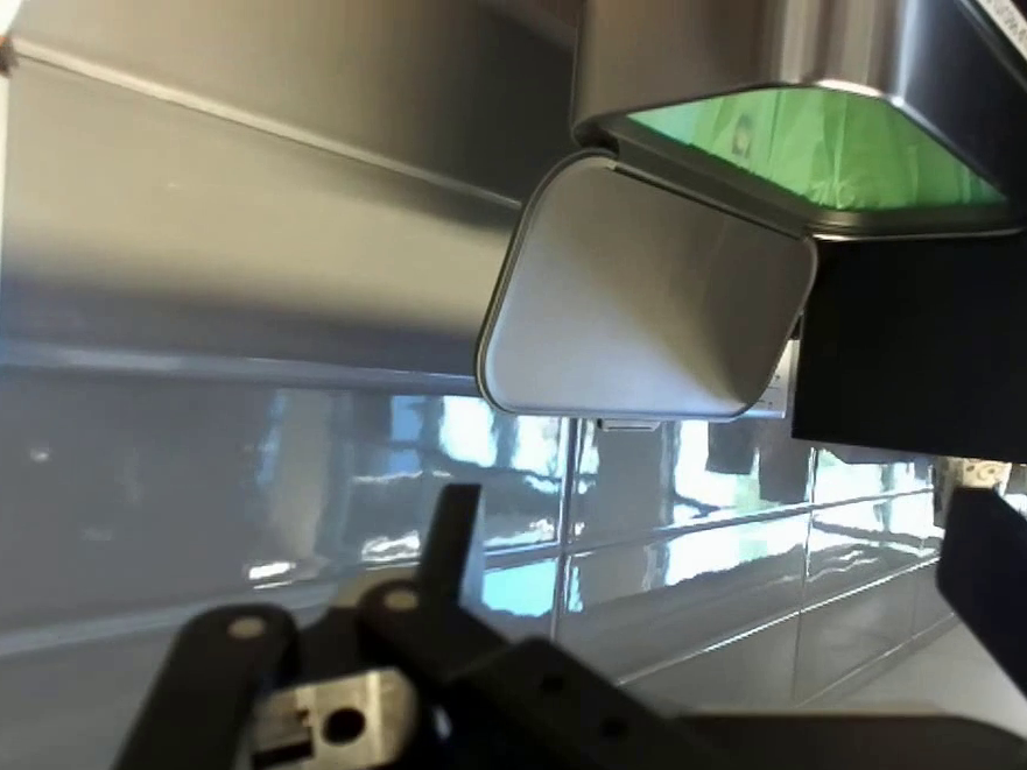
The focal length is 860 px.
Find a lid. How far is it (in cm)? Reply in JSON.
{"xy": [647, 290], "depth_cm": 39.7}
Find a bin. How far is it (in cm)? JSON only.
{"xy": [731, 47], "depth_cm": 26.9}
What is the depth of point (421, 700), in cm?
10.5
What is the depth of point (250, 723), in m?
0.09
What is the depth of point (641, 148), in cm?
33.8
